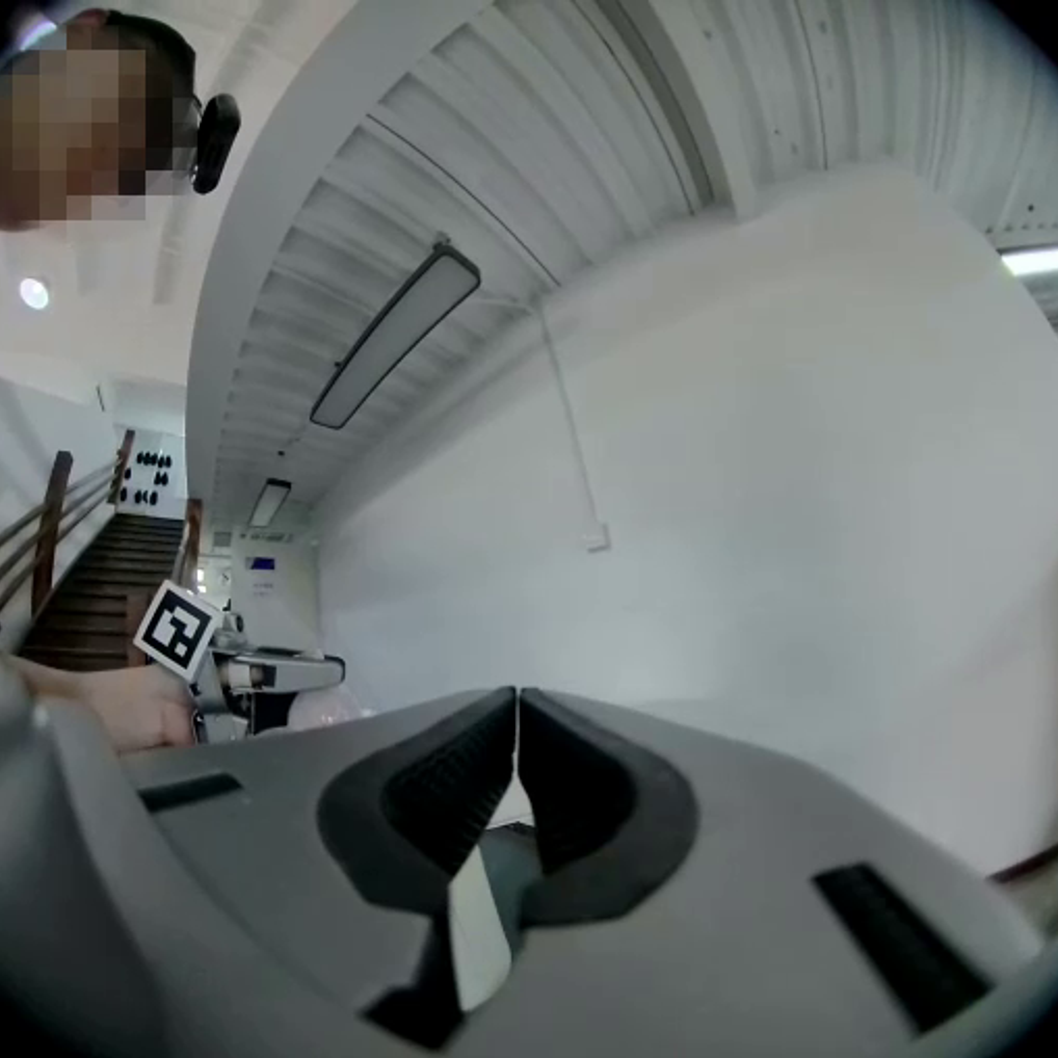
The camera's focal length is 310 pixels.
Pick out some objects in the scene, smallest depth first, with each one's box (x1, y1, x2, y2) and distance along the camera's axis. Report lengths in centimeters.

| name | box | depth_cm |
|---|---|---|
| long ceiling light | [310, 243, 480, 430] | 89.5 |
| long ceiling light | [249, 478, 291, 528] | 209.0 |

